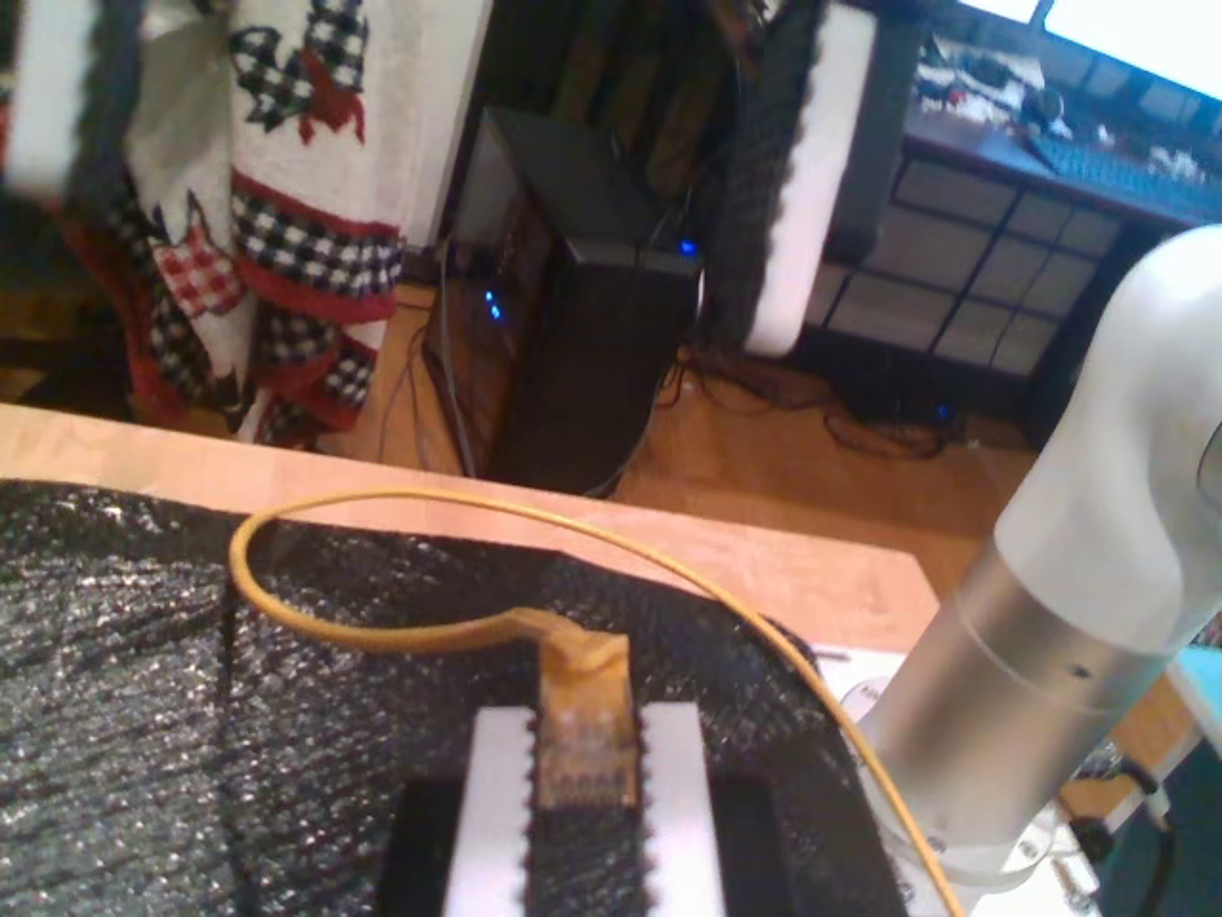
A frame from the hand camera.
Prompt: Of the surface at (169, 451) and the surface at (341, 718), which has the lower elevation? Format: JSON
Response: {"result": "surface at (169, 451)"}

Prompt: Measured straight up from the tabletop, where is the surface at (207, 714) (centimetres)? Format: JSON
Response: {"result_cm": 7.9}

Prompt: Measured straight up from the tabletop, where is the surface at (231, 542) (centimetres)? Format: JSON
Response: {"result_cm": 8.1}

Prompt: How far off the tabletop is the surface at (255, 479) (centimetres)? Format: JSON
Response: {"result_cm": 0.0}

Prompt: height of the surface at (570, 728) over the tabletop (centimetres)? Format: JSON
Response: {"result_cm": 31.8}

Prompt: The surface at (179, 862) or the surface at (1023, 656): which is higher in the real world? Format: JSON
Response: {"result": "surface at (1023, 656)"}

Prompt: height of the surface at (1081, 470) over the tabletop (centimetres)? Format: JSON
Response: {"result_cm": 20.9}

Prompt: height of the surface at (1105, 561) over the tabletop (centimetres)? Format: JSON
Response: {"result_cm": 18.5}

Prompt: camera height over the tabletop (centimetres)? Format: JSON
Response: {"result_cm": 41.6}

